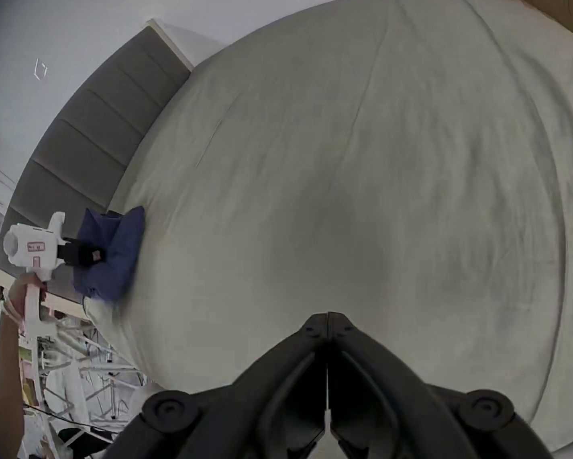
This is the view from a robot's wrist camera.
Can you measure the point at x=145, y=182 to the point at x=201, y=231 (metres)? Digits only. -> 0.324
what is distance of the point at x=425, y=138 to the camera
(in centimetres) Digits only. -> 18.6
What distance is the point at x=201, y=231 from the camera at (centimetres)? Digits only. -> 29.2
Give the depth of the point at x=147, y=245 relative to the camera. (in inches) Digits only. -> 14.1
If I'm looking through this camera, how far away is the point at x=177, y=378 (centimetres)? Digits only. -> 22.5
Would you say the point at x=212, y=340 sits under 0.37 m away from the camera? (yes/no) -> yes
